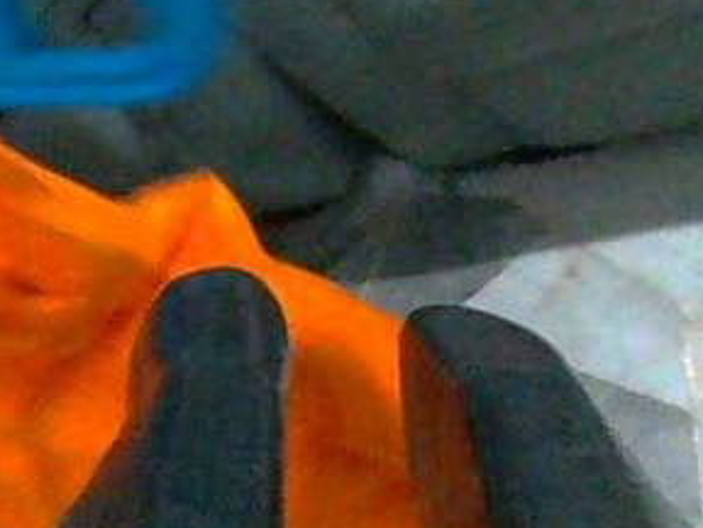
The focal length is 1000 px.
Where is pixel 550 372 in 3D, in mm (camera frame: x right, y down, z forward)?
(16, 9, 81)

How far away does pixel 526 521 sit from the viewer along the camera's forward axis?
64 millimetres

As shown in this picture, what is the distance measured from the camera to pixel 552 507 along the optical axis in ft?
0.214

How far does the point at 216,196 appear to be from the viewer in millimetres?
198

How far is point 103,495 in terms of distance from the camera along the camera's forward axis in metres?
0.065

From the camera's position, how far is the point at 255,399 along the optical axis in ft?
0.232

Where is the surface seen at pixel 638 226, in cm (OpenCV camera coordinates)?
(30.6, -4.0, 108.4)

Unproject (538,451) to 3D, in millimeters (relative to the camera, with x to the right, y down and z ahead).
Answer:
(13, 13, 69)

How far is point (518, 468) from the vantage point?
0.223 feet

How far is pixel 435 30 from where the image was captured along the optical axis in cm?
96.1

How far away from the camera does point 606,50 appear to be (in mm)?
957

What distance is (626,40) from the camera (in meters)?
0.943
